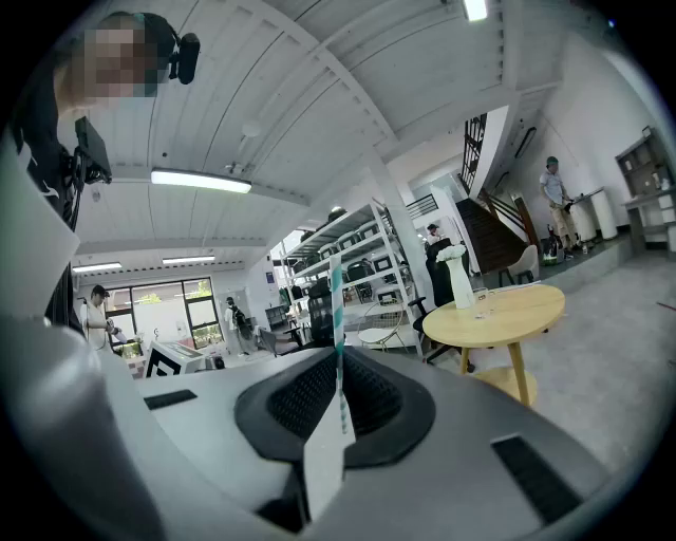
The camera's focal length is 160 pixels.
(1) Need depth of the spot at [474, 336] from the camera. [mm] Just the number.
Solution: 375
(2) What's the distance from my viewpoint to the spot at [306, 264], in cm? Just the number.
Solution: 266.2
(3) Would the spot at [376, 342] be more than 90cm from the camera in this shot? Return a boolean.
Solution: True
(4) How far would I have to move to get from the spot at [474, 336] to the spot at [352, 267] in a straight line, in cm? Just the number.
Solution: 181.8
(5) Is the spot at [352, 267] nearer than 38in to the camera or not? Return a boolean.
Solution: False
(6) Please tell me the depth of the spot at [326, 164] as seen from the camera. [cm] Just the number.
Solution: 225.5
